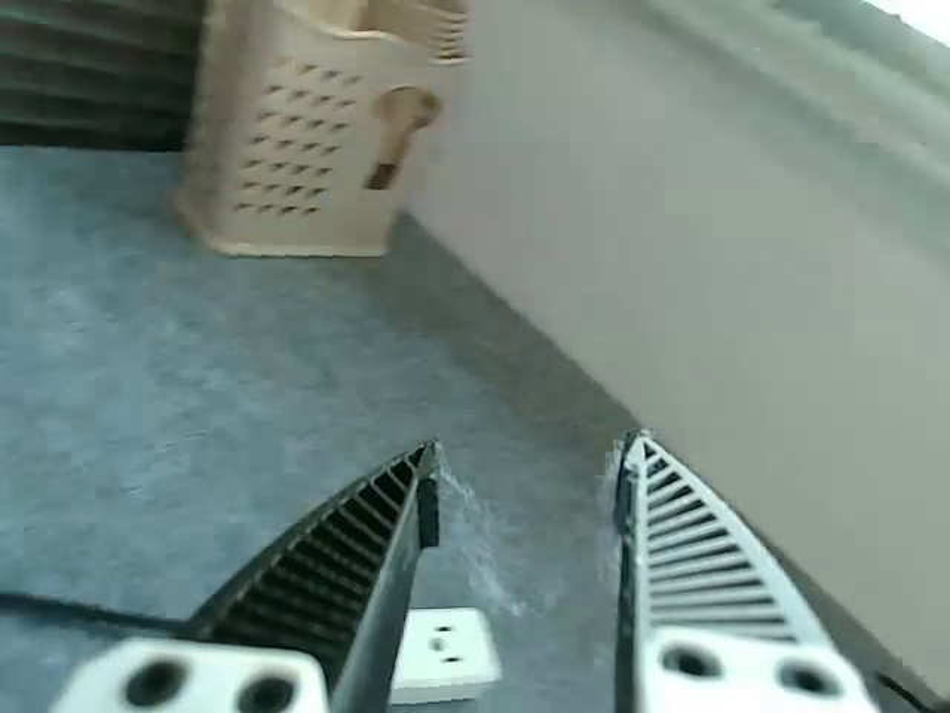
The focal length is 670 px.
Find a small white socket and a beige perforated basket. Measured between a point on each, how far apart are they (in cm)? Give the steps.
Small white socket: at (440, 654), depth ≈ 25.9 cm
Beige perforated basket: at (310, 128), depth ≈ 39.9 cm
Difference in the image plane ≈ 26.4 cm
Depth difference = 39.9 - 25.9 = 14.0 cm
Distance = sqrt(difference in the image plane^2 + depth difference^2) = sqrt(26.4^2 + 14.0^2) = 29.9 cm
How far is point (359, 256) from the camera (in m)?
0.498
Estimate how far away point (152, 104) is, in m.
0.472
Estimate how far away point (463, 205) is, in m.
0.552
